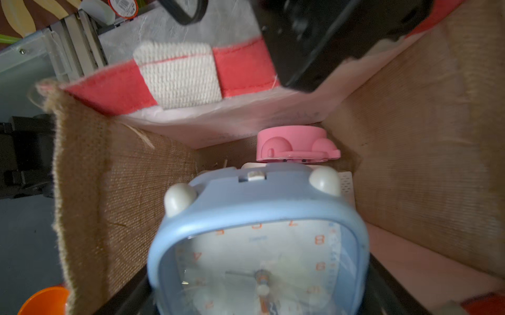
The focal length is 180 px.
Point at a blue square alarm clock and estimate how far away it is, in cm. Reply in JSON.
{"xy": [260, 245], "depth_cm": 7.6}
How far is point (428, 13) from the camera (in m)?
0.102
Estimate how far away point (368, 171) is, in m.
0.227
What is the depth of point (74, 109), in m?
0.091
